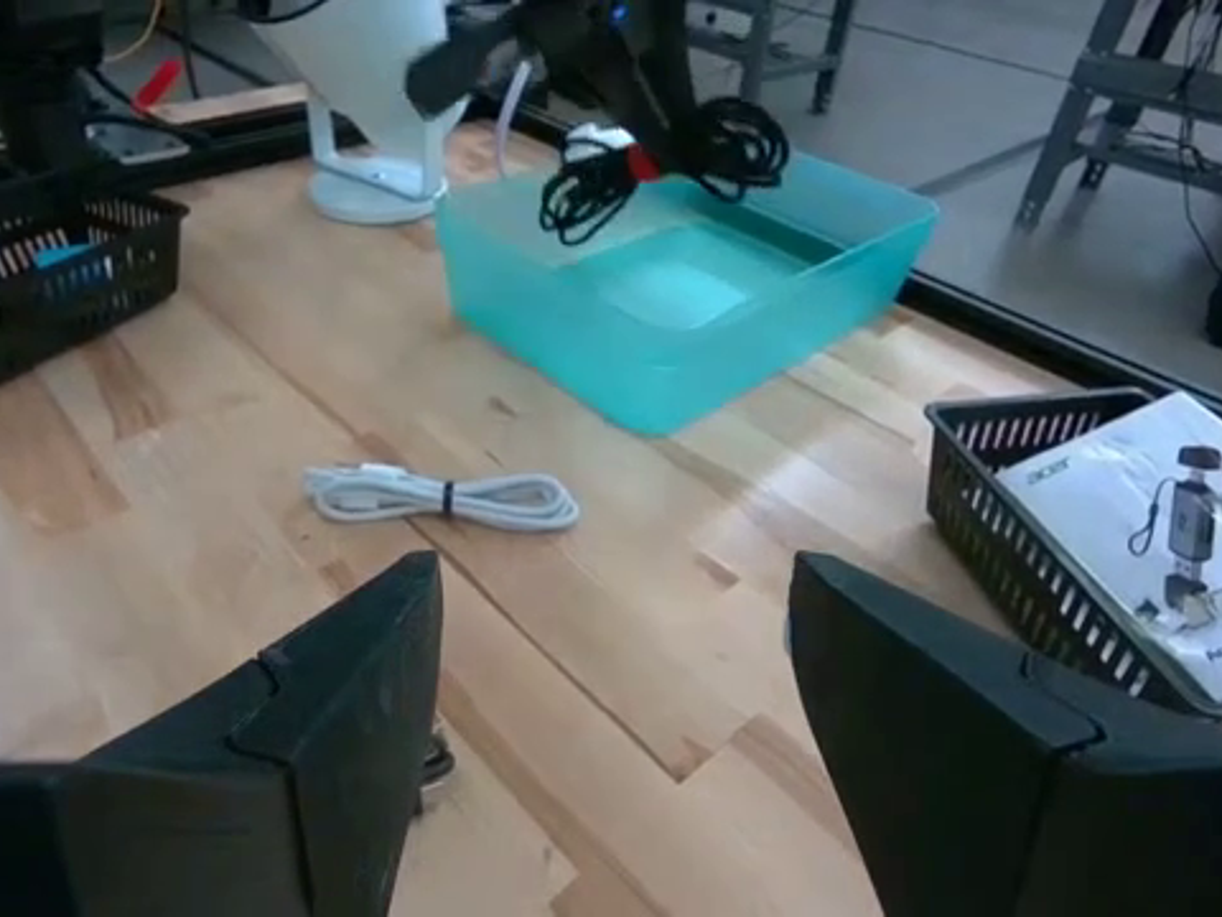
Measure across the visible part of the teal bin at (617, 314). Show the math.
Real size: about 26.3 cm
Edges: (460, 314), (899, 281)
Size in pixels = sqrt((899 - 460)^2 + (314 - 281)^2) = 440 px
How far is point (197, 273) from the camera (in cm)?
51.7
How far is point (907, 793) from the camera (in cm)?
7.8
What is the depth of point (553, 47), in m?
0.340
